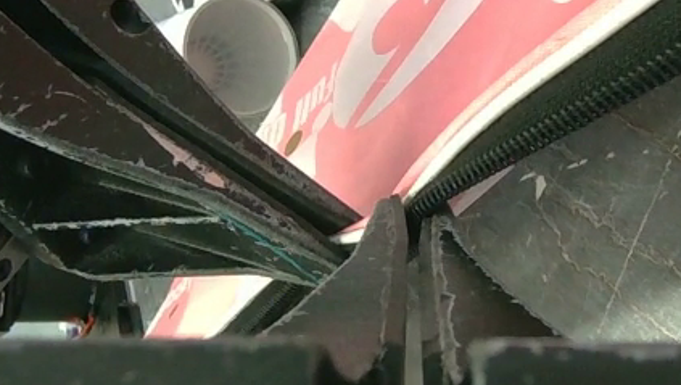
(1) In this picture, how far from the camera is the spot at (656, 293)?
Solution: about 7.8 inches
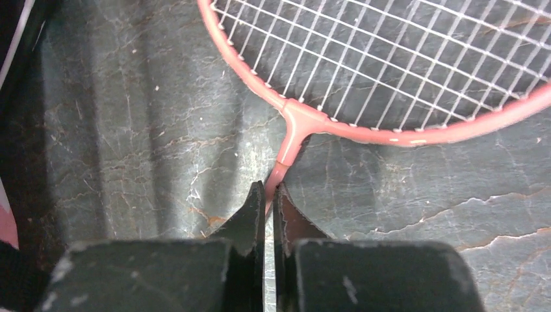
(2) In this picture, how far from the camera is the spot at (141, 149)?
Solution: about 7.1 inches
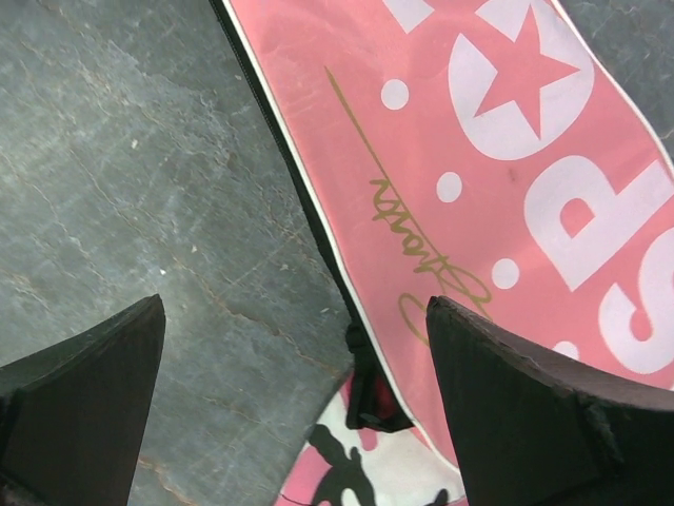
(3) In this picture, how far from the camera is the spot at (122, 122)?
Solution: about 10.4 inches
